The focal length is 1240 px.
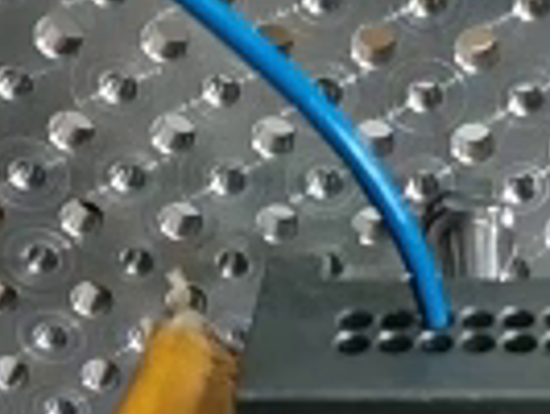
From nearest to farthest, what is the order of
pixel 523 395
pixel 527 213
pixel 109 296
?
pixel 523 395 → pixel 527 213 → pixel 109 296

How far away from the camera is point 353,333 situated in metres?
0.13

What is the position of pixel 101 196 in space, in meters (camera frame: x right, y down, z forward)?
(-0.035, -0.002, 0.264)

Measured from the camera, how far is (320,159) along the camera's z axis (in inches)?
9.98

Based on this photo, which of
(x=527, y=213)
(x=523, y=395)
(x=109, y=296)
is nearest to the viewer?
(x=523, y=395)

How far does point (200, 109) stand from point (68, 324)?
0.06 m

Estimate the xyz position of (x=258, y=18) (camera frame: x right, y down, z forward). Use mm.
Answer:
(-3, -36, 240)

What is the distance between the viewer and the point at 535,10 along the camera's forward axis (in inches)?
9.21

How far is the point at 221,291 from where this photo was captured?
0.27 meters

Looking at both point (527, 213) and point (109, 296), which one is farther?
point (109, 296)

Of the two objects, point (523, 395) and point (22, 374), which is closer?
point (523, 395)

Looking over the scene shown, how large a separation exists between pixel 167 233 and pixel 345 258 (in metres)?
0.04

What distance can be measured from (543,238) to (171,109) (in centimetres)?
8.1

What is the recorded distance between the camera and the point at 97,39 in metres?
0.25

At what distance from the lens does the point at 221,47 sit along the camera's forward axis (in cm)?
24.4

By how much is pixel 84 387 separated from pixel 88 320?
0.02 meters

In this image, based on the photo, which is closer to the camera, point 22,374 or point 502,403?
point 502,403

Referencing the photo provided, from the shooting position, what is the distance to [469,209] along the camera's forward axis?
9.84 inches

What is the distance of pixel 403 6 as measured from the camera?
0.771 feet

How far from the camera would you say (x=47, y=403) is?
29.2 cm

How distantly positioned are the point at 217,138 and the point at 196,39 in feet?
0.07

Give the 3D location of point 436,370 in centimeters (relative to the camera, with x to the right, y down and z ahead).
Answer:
(1.5, 1.6, 11.9)

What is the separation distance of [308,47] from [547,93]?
4.8cm
